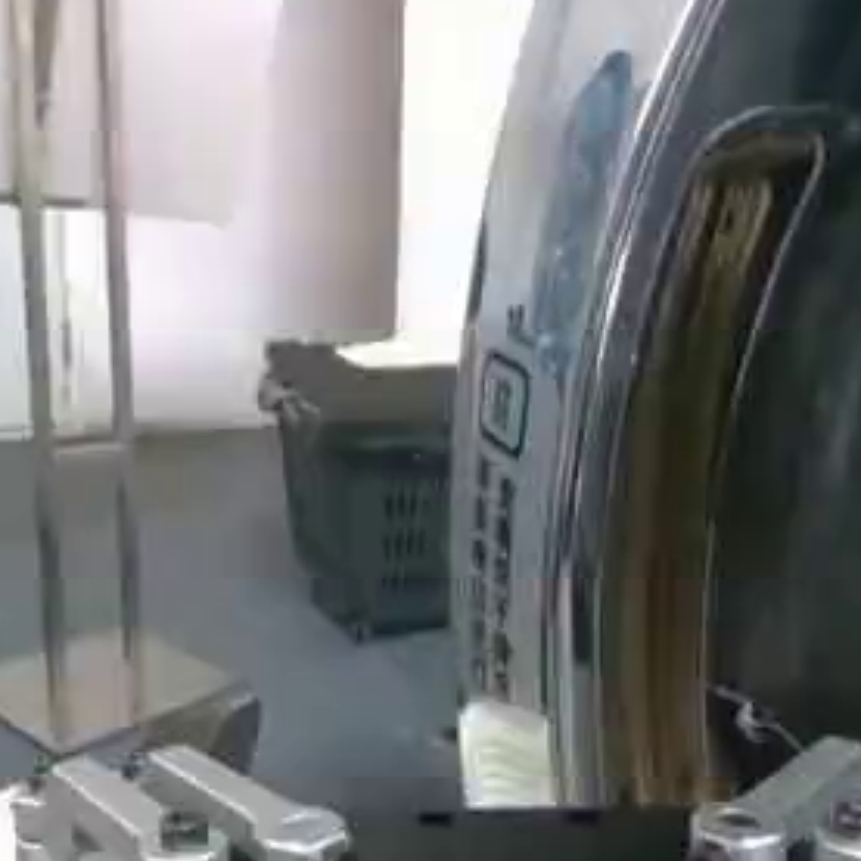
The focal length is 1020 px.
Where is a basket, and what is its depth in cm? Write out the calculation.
Location: (365, 421)
Edge pixels: (350, 632), (357, 368)
Size in the image = √((357 − 350)² + (632 − 368)²) = 264 px
Physical size ≈ 42.5 cm
Distance = focal length × physical size / size in the image = 1020 × 42.5 / 264 = 164.2 cm
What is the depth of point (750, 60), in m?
0.175
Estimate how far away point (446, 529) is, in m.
1.635
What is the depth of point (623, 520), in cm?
20.9
